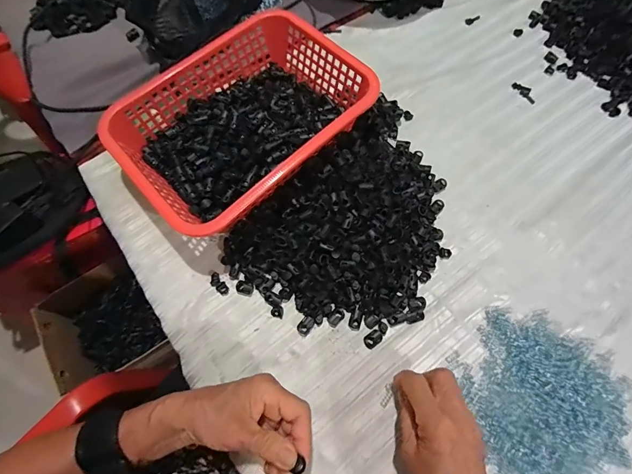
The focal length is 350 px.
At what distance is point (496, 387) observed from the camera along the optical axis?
369mm

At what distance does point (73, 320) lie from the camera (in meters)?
0.797

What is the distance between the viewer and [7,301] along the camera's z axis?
0.707 m

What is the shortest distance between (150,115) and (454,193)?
41.3 cm

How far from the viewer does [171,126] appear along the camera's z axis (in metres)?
0.472

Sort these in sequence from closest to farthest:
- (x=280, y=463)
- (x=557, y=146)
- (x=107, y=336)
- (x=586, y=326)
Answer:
(x=280, y=463)
(x=586, y=326)
(x=557, y=146)
(x=107, y=336)

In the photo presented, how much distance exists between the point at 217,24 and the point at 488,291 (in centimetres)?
54.0

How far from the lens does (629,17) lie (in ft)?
1.704

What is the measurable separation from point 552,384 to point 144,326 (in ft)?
2.514

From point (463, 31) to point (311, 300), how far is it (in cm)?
52.1

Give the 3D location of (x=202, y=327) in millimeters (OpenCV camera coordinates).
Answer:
(-129, 102, 396)

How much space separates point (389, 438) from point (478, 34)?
619mm

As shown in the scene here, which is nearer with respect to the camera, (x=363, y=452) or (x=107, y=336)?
(x=363, y=452)

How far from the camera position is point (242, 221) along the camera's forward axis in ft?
1.415

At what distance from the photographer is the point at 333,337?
0.396 meters

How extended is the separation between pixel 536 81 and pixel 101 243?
838 millimetres

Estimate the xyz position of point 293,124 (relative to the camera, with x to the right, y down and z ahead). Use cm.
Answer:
(-3.0, -14.8, 45.4)

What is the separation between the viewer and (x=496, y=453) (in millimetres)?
350

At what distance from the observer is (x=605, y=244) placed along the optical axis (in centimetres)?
43.1

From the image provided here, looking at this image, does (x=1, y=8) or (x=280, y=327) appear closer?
(x=280, y=327)

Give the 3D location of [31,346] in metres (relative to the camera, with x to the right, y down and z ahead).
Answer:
(-0.676, 0.259, 0.832)

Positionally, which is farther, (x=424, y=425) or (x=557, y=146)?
(x=557, y=146)

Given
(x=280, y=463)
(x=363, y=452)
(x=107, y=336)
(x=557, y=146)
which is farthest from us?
(x=107, y=336)
